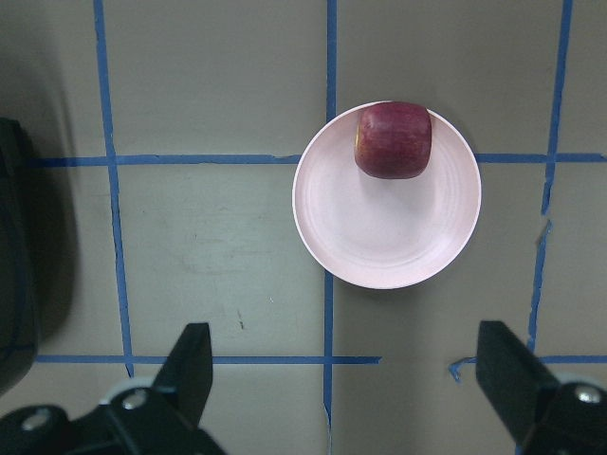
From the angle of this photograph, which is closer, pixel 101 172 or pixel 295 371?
pixel 101 172

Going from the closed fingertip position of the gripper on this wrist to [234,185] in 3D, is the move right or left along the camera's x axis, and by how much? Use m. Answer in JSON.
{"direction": "left", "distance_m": 0.096}

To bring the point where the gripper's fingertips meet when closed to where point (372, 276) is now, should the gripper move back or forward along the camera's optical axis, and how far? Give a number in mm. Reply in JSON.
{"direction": "forward", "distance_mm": 328}

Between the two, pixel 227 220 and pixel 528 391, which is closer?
pixel 528 391

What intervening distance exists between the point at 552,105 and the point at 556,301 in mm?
221

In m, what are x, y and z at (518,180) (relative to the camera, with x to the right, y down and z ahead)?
(0.225, -0.049, 0.483)

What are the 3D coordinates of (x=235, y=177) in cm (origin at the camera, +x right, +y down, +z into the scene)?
(-8.3, -5.3, 48.6)

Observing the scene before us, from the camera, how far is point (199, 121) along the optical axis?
47.4 cm

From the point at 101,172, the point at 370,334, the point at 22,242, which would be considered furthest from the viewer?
the point at 370,334

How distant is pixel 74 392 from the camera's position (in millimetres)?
538

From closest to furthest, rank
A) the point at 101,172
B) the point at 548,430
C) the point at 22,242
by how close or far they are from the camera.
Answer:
the point at 548,430 → the point at 22,242 → the point at 101,172

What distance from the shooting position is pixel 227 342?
524 mm

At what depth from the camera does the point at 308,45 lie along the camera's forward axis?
458 mm

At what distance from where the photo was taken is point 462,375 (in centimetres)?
53.0

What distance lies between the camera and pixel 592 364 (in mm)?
525

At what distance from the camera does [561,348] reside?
1.712 ft

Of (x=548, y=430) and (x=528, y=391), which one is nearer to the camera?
(x=548, y=430)

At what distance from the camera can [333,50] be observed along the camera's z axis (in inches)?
18.08

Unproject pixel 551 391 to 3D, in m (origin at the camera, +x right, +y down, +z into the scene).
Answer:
(0.058, 0.040, 0.107)

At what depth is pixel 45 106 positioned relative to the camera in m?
0.471

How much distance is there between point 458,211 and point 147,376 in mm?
407

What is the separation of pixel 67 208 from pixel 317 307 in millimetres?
301

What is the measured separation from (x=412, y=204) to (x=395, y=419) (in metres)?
0.267

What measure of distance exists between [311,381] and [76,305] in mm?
290

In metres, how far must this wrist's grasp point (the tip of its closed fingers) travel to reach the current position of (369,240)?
0.336

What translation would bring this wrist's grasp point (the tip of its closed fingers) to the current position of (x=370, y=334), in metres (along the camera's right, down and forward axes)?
(0.058, 0.088, 0.361)

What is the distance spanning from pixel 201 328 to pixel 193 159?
1.214 ft
